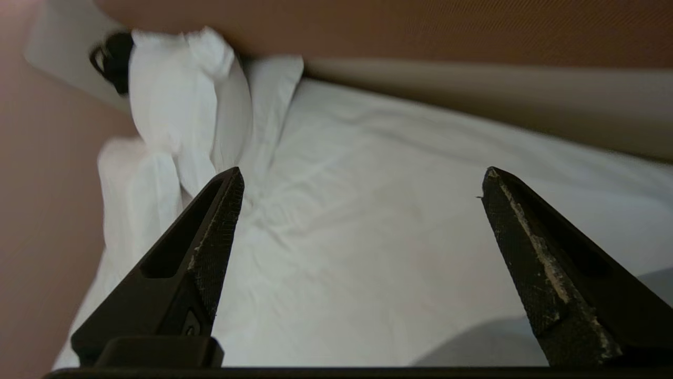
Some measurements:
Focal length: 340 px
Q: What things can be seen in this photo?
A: white fabric, dark gripper fingers, a small black item, brown surfaces
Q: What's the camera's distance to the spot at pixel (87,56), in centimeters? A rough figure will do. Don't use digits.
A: One hundred sixty-nine centimetres
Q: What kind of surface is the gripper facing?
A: It is facing a surface covered with slightly wrinkled white fabric.
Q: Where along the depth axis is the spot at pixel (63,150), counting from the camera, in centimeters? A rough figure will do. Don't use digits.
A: One hundred seventy-seven centimetres
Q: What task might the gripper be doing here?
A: possibly handling or straightening white fabric
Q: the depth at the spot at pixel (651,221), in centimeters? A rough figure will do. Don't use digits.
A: Thirty-nine centimetres
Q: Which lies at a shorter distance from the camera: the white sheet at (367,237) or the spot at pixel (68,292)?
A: The white sheet at (367,237)
